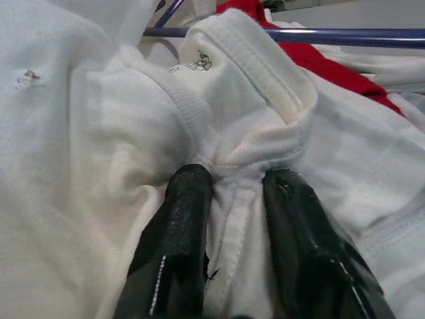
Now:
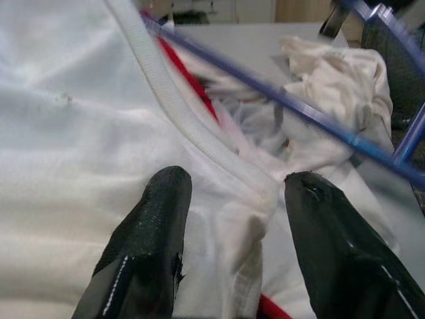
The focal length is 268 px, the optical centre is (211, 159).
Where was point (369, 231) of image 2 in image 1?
on the gripper
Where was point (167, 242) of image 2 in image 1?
on the gripper
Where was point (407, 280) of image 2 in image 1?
on the gripper
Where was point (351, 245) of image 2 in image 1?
on the gripper
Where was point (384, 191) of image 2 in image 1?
out of view
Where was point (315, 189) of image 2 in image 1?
on the gripper
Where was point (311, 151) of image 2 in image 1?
out of view
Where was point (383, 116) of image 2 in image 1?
out of view
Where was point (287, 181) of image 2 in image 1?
on the gripper
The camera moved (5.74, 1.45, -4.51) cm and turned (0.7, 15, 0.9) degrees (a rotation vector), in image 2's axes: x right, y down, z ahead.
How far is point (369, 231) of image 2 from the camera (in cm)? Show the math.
Match in image 1: it moves with the camera, so can't triangulate
Depth by eye ≈ 6.5 cm
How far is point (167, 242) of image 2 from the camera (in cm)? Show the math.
Match in image 1: it moves with the camera, so can't triangulate
Depth by eye ≈ 6.4 cm
